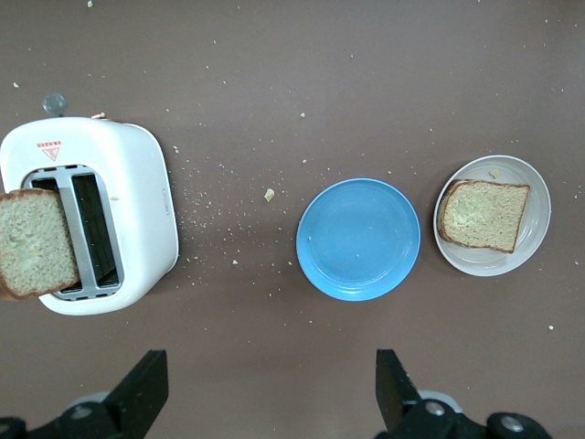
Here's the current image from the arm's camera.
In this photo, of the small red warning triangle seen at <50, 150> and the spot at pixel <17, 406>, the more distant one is the spot at pixel <17, 406>.
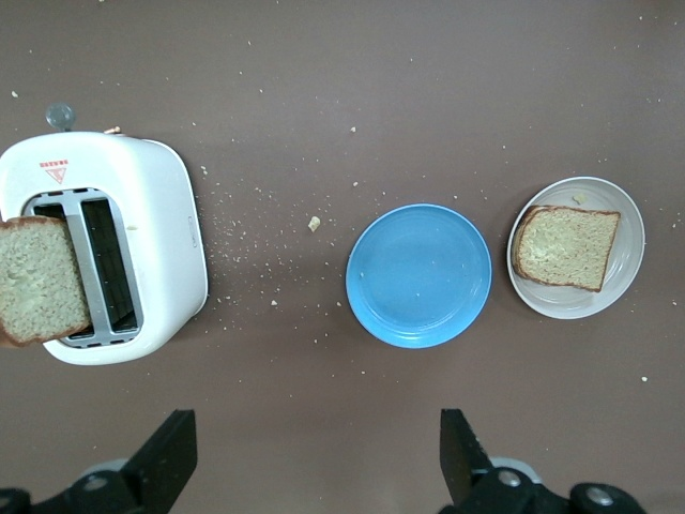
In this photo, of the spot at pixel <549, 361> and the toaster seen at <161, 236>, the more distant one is the spot at pixel <549, 361>.
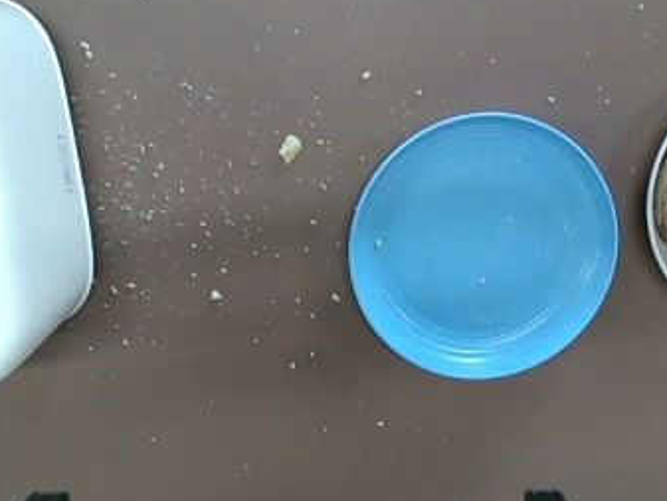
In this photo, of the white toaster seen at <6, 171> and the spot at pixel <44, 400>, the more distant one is the spot at pixel <44, 400>.
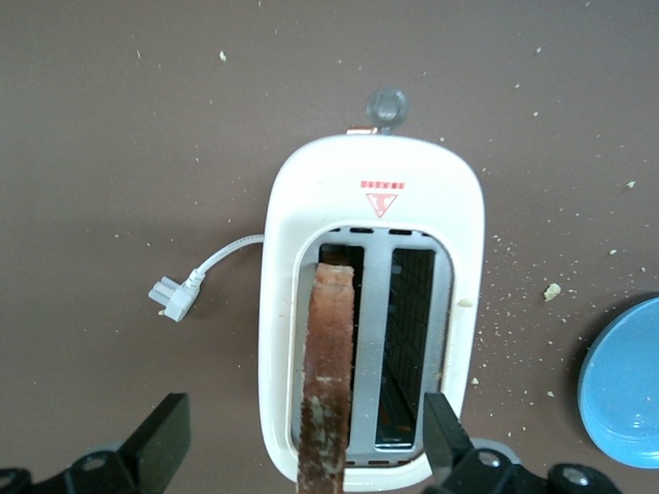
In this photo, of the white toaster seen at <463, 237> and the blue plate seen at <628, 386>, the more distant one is the blue plate.
